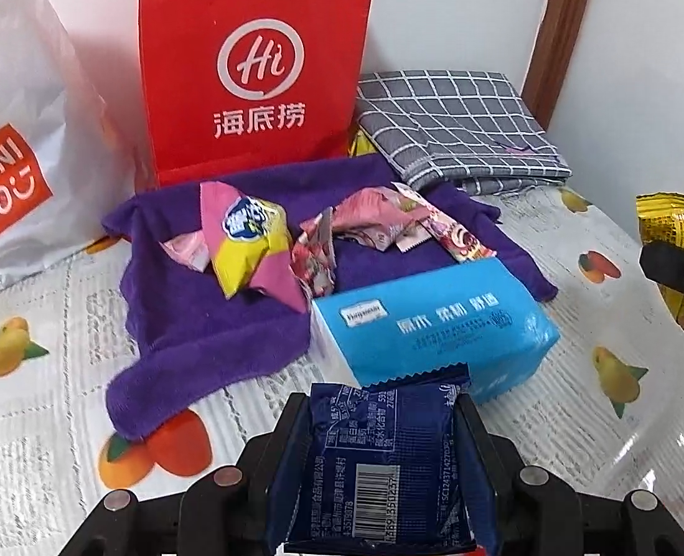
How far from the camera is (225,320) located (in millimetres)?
283

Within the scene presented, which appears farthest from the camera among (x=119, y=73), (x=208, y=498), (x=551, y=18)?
(x=551, y=18)

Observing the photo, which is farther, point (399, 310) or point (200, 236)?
point (200, 236)

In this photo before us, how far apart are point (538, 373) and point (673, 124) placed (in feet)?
1.826

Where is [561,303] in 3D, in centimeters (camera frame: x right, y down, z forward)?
(22.1, 2.3, 34.1)

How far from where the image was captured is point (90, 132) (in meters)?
0.274

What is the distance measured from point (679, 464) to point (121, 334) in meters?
0.489

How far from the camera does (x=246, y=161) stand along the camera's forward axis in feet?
1.280

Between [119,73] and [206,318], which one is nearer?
[206,318]

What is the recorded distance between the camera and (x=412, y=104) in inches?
19.82

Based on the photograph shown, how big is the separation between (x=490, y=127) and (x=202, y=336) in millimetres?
509

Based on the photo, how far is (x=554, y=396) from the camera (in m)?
0.260

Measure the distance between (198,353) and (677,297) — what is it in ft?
0.895

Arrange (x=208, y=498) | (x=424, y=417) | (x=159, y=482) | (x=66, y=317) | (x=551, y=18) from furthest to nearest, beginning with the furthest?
(x=551, y=18)
(x=66, y=317)
(x=159, y=482)
(x=424, y=417)
(x=208, y=498)

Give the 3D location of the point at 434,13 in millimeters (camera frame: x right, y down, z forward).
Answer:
(131, -417, 481)

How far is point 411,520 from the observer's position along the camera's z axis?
0.090 metres

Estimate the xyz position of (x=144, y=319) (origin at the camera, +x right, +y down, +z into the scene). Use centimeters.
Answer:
(-13.8, 2.6, 23.9)

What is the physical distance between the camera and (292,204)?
402mm

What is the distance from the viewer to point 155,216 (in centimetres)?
33.4

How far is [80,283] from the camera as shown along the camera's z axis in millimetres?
299

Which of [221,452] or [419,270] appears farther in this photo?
[419,270]

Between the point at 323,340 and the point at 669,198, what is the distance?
204 millimetres

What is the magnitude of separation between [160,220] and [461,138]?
380 mm
